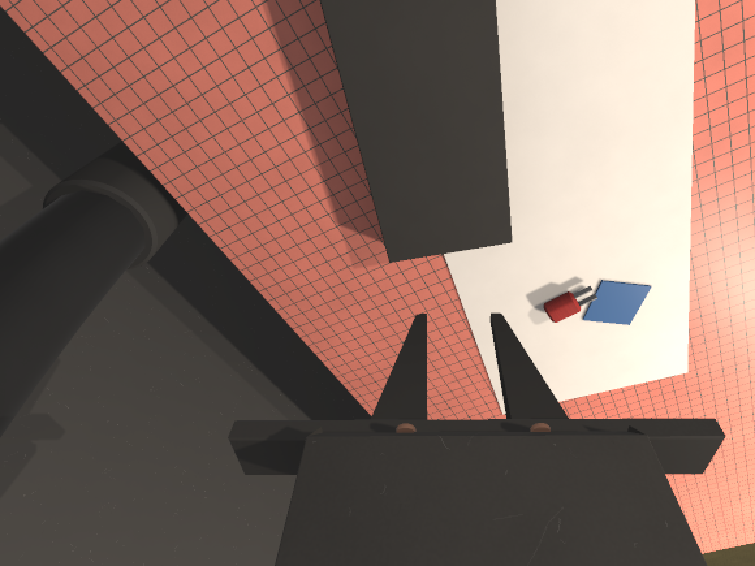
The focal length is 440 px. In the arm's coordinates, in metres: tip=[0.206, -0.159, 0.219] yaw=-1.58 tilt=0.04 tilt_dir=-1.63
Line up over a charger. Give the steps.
Charger: pixel (566, 305)
Where the gripper would land: (430, 134)
Error right in the image ≈ 0.136 m
Error up in the image ≈ -0.186 m
Image right, in the arm's axes = (cos(yaw), sin(yaw)) = (cos(-1.58), sin(-1.58)) = (-0.009, -1.000)
Image up, in the arm's axes = (-sin(yaw), cos(yaw)) = (1.000, -0.009)
Move = error right × image right + error up × image up = 0.136 × (-0.009, -1.000) + (-0.186) × (1.000, -0.009) = (-0.187, -0.134) m
New position = tip + move = (0.206, -0.159) + (-0.187, -0.134) = (0.019, -0.293) m
Length of the move = √((-0.187)² + (-0.134)²) = 0.230 m
Lined up already (within 0.02 m)? 0.230 ≥ 0.02, so no
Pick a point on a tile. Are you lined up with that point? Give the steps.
Tile: pixel (616, 302)
Where the gripper would land: (430, 134)
Error right in the image ≈ 0.194 m
Error up in the image ≈ -0.197 m
Image right, in the arm's axes = (cos(yaw), sin(yaw)) = (cos(-1.58), sin(-1.58)) = (-0.009, -1.000)
Image up, in the arm's axes = (-sin(yaw), cos(yaw)) = (1.000, -0.009)
Move = error right × image right + error up × image up = 0.194 × (-0.009, -1.000) + (-0.197) × (1.000, -0.009) = (-0.199, -0.192) m
New position = tip + move = (0.206, -0.159) + (-0.199, -0.192) = (0.007, -0.351) m
Length of the move = √((-0.199)² + (-0.192)²) = 0.277 m
Lined up (within 0.02 m)? 0.277 ≥ 0.02, so no
